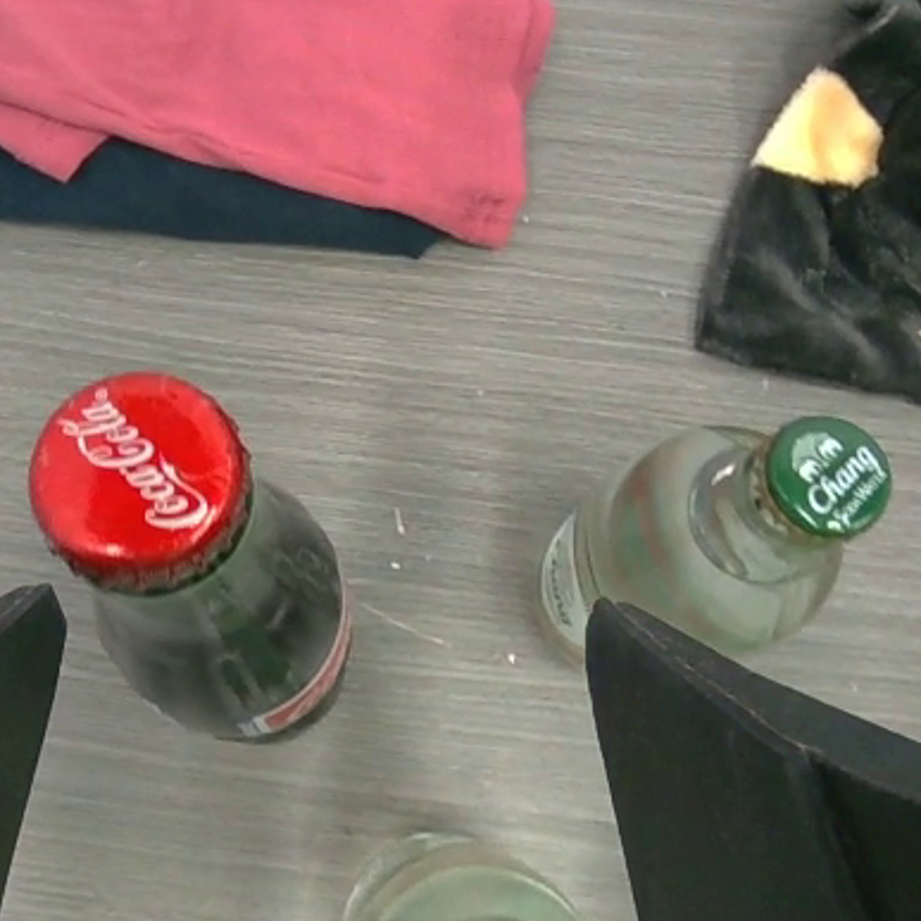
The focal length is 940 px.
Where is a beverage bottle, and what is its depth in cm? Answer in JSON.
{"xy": [232, 660], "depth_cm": 16.7}
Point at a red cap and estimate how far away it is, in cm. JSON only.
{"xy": [136, 467], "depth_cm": 11.2}
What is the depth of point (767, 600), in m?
0.228
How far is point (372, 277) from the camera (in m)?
0.393
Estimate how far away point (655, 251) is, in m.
0.396
